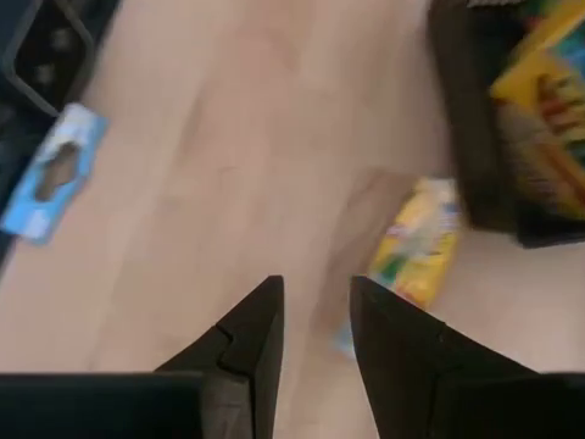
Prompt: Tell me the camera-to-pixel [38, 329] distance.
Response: 18.2 cm.

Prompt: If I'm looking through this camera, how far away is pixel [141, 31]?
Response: 21.4 cm.

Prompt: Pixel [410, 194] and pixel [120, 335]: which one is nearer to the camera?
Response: Pixel [120, 335].

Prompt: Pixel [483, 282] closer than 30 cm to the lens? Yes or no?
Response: Yes.

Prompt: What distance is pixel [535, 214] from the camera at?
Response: 18.6 cm.

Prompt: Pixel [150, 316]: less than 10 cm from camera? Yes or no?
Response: No.

